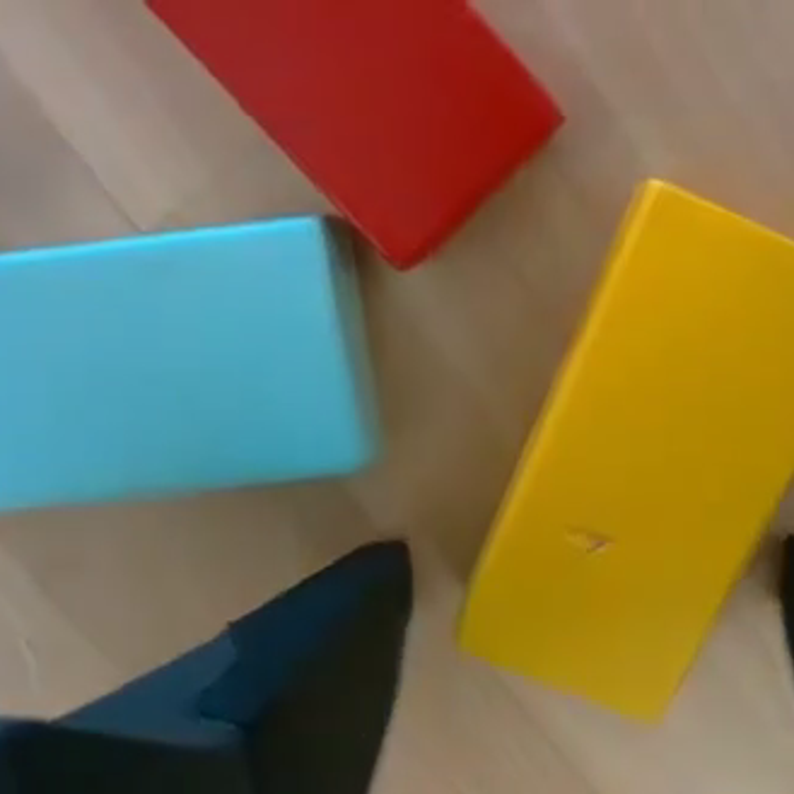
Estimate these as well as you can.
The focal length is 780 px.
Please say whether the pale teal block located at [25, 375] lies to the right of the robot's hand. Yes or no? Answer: No
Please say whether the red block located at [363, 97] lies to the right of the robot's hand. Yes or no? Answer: No
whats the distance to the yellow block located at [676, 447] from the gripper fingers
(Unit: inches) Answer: Approximately 1.0 in
